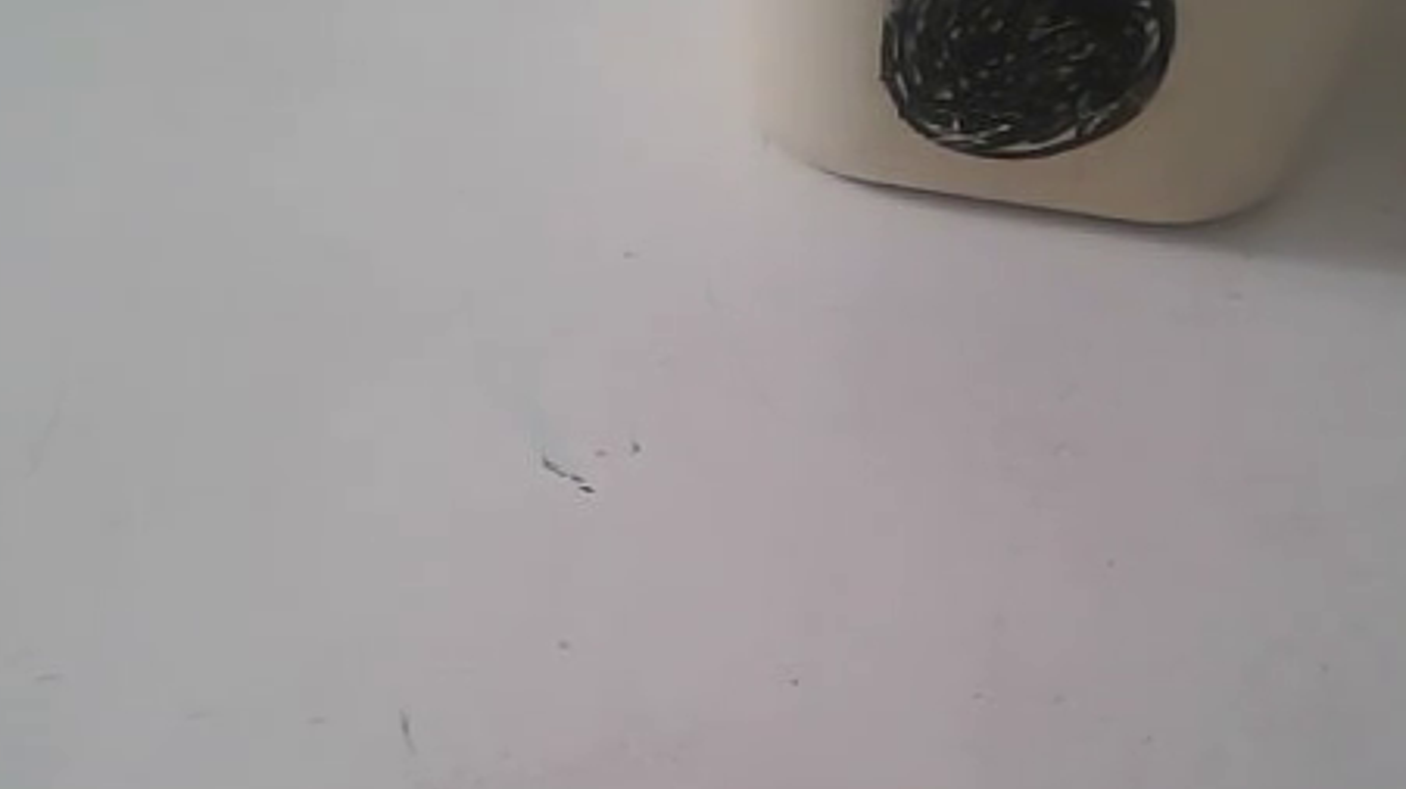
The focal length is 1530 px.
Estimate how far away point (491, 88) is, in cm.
33.8
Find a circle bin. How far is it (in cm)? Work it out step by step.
Location: (1080, 26)
Endpoints: (746, 29), (1354, 29)
Apparent size = 1354 − 746 = 608 px
Physical size ≈ 11.1 cm
Distance = focal length × physical size / apparent size = 1530 × 11.1 / 608 = 27.9 cm
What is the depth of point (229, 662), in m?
0.238
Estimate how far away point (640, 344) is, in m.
0.288
